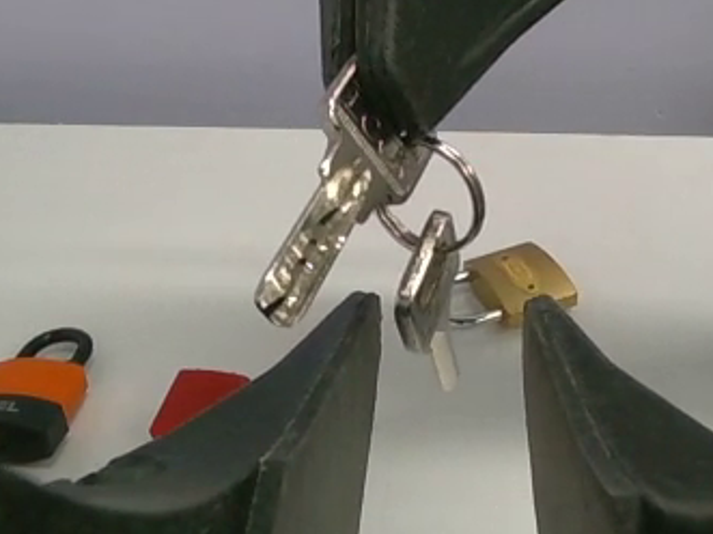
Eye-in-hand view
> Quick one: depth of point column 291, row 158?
About 54.6 cm.
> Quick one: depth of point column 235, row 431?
About 8.9 cm.
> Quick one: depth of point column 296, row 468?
About 8.0 cm.
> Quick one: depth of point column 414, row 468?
About 34.0 cm.
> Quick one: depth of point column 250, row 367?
About 39.4 cm.
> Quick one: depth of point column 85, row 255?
About 47.6 cm.
